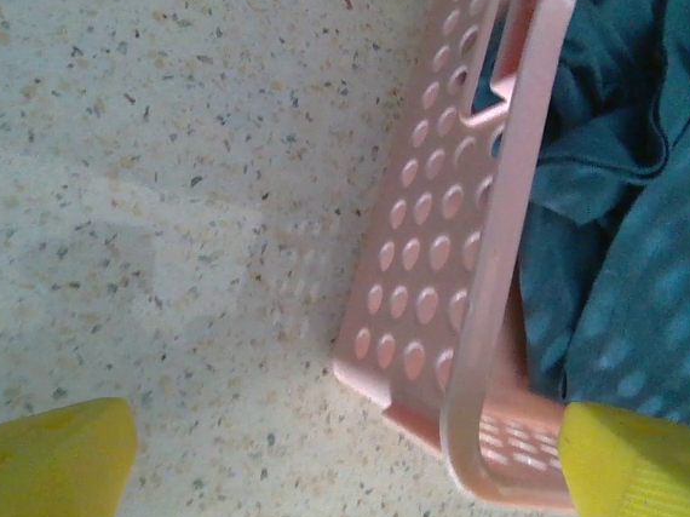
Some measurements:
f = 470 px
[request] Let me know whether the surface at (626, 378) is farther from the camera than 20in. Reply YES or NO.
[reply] NO
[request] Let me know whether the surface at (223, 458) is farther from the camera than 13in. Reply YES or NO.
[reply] NO
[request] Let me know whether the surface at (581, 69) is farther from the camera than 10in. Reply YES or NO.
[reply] NO
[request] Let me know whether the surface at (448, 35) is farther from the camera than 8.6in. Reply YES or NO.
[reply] NO
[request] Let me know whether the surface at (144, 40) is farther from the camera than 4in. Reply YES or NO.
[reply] YES
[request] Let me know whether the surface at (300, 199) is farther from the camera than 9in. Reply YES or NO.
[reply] NO
